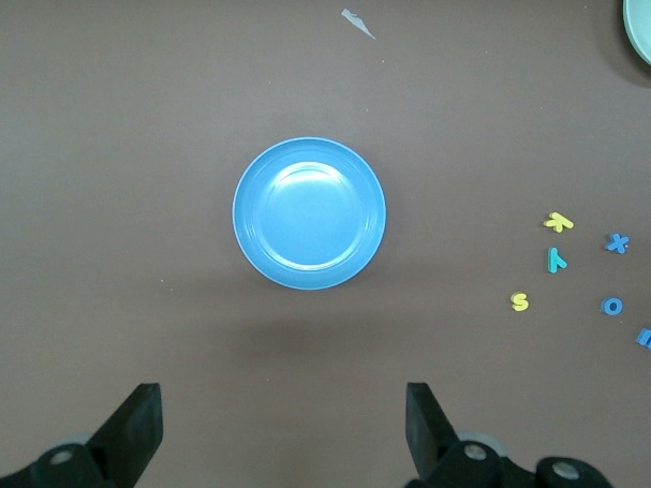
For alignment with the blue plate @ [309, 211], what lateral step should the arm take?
right by 0.7 centimetres

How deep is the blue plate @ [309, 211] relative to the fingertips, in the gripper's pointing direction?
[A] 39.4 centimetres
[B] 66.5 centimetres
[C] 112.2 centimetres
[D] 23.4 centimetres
[A]

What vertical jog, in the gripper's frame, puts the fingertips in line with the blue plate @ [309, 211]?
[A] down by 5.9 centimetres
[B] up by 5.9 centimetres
[B]

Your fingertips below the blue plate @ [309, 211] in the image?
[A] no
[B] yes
[B]

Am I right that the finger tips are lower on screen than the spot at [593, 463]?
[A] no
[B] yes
[A]

